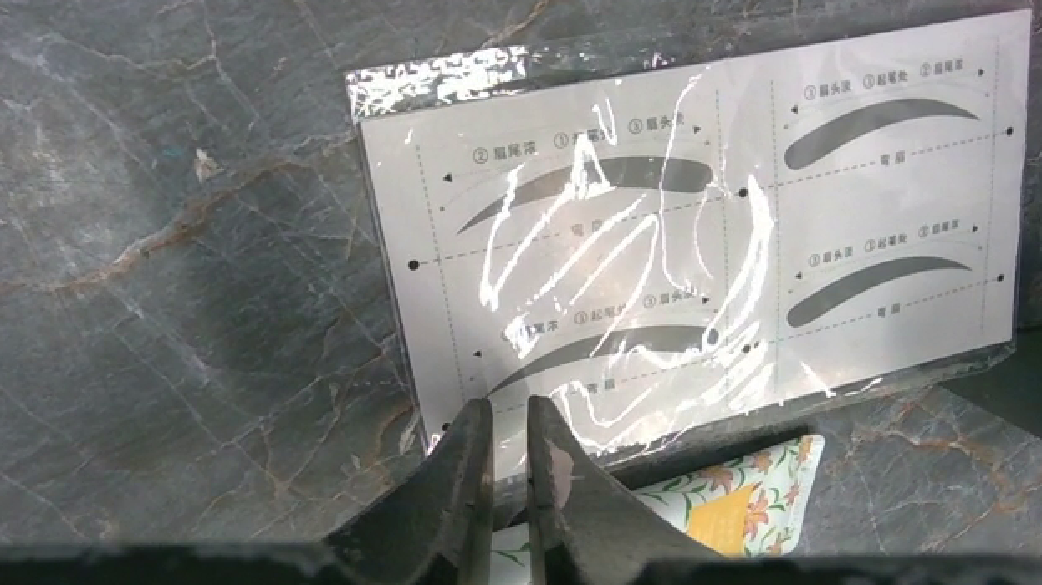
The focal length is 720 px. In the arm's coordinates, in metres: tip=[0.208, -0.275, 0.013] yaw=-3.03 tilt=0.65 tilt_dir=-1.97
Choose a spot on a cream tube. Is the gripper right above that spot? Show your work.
Cream tube: pixel (733, 502)
Where the gripper would land: (499, 406)
Offset right in the picture ≈ 0.057 m
Offset up in the picture ≈ -0.032 m
Picture right, in the arm's axes = (cos(yaw), sin(yaw)) = (cos(-3.03), sin(-3.03)) = (-0.994, -0.111)
Picture up, in the arm's axes = (-sin(yaw), cos(yaw)) = (0.111, -0.994)
Move = offset right * picture right + offset up * picture up = 0.057 * (-0.994, -0.111) + (-0.032) * (0.111, -0.994) = (-0.060, 0.025) m
Target = tip + move = (0.208, -0.275) + (-0.060, 0.025) = (0.148, -0.250) m
Distance to move = sqrt((-0.060)^2 + 0.025^2) = 0.065 m
Lined up (within 0.02 m)? 0.065 >= 0.02, so no
